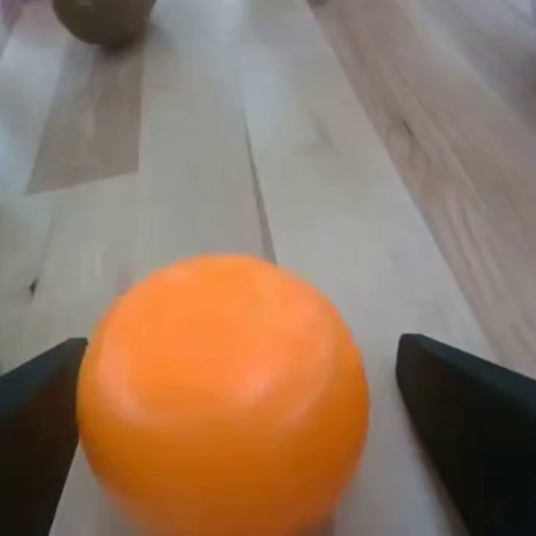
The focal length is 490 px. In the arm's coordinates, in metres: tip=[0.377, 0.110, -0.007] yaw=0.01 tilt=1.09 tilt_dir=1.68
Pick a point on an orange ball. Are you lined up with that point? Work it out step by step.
Orange ball: pixel (225, 404)
Spot straight below the gripper: (247, 353)
Gap right in the picture ≈ -0.001 m
Gap up in the picture ≈ -0.024 m
Picture right, in the arm's axes = (cos(yaw), sin(yaw)) = (cos(0.01), sin(0.01)) = (1.000, 0.010)
Picture up, in the arm's axes = (-sin(yaw), cos(yaw)) = (-0.010, 1.000)
Move = gap right * picture right + gap up * picture up = -0.001 * (1.000, 0.010) + (-0.024) * (-0.010, 1.000) = (-0.001, -0.024) m
Goal = tip + move = (0.377, 0.110) + (-0.001, -0.024) = (0.376, 0.086) m
Length of the move = sqrt((-0.001)^2 + (-0.024)^2) = 0.024 m
Lined up (within 0.02 m)? 0.024 >= 0.02, so no
